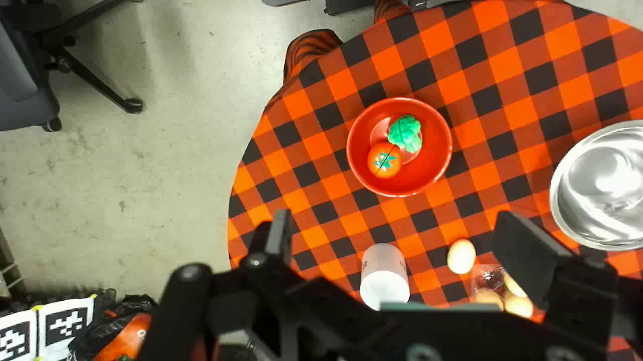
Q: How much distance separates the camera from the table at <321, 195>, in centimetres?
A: 70.9
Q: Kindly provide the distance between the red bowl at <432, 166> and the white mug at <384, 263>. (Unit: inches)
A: 7.4
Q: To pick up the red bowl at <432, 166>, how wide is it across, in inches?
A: 6.6
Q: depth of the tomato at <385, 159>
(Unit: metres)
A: 0.631
